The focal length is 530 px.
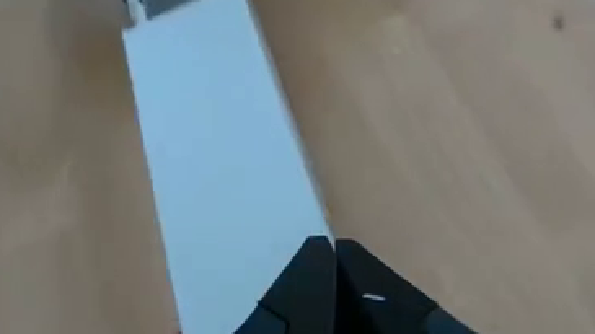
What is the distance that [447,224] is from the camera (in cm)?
20.9

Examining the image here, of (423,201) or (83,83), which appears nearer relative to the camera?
(423,201)

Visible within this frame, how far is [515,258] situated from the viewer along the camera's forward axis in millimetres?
199

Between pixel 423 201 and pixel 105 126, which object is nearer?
pixel 423 201

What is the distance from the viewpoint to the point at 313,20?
0.27 m

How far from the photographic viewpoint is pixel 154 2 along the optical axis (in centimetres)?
23.4

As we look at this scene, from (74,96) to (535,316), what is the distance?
0.24 meters

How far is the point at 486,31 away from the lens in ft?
0.80

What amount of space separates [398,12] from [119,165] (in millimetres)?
153

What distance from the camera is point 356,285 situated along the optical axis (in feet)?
0.27

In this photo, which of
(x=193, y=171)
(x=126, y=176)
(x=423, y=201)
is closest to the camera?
(x=193, y=171)

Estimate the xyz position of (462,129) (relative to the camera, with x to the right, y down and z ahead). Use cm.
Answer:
(6.9, -1.6, 22.6)

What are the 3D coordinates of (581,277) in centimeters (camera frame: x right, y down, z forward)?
(10.1, 3.9, 19.2)

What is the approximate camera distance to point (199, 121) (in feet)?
0.63

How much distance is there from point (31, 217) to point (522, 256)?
0.22 m

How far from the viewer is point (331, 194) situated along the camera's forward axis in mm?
225

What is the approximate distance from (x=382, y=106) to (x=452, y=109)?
3.0cm

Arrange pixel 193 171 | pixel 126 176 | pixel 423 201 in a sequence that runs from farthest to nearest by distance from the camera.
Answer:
pixel 126 176 > pixel 423 201 > pixel 193 171

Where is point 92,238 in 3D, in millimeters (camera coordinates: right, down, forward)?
(-93, 33, 237)

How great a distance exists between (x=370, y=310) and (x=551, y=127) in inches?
6.94

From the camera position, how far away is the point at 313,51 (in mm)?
259

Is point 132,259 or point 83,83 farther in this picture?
point 83,83

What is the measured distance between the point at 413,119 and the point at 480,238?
0.192 ft
